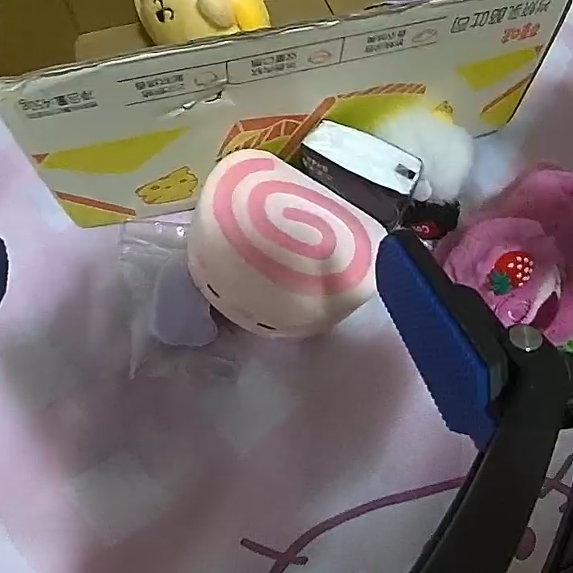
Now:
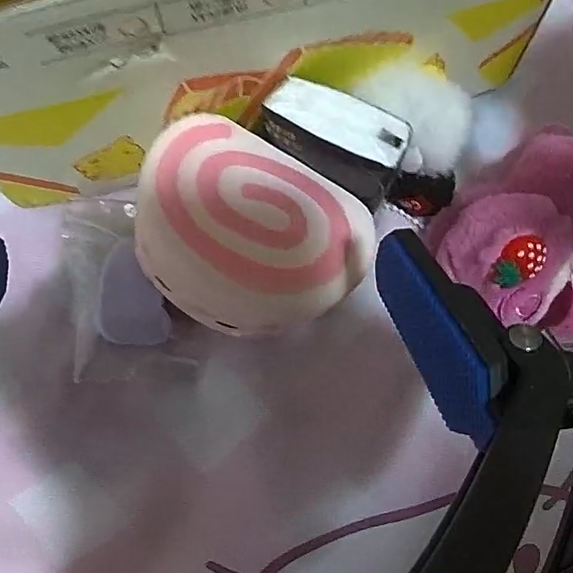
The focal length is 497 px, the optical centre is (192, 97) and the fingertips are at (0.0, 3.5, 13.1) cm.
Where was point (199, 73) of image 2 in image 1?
[251, 116]
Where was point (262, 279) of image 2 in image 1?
[298, 288]
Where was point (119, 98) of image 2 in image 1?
[183, 134]
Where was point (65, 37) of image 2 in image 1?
[150, 85]
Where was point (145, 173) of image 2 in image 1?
[203, 198]
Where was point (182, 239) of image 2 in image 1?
[234, 253]
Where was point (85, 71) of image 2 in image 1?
[160, 112]
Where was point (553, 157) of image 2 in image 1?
[542, 188]
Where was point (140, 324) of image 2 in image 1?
[190, 328]
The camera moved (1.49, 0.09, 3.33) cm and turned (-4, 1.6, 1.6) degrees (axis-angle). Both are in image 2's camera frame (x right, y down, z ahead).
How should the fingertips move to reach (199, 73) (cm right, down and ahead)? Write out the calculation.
Match in image 1: (251, 116)
Lens distortion: small
Without the rotation = (251, 116) rotated by (4, -1.6, -1.6) degrees = (237, 80)
Disparity in x = 237 - 199 = 38 px
Pixels from centre = 237 - 192 = 45 px
Depth = (focal length * move right - pixels from centre * move ahead) / disparity = (497 * 1.49 - 45 * 3.33) / 38 = (740.53 - 149.85) / 38 = 590.68 / 38 = 15.5 cm
Right of the camera = (x - centre x) * depth / focal length = (199 - 192) * 15.5 / 497 = 0.2 cm
Down from the camera = (y - centre y) * depth / focal length = (73 - 97) * 15.5 / 497 = -0.7 cm
Offset = (right, down, depth) - fingertips = (0.2, -0.7, 15.5) - (0.0, 3.5, 13.1) = (0.2, -4.2, 2.4) cm
Between the fingers? no
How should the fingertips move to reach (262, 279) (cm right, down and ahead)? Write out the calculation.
Match in image 1: (298, 288)
Lens distortion: too large to triangulate
Depth by eye ~ 13.3 cm
Right of the camera ~ 2.0 cm
Down from the camera ~ 5.2 cm
Offset = (right, down, depth) - fingertips = (2.0, 5.2, 13.3) - (0.0, 3.5, 13.1) = (2.0, 1.7, 0.2) cm
Between the fingers? maybe
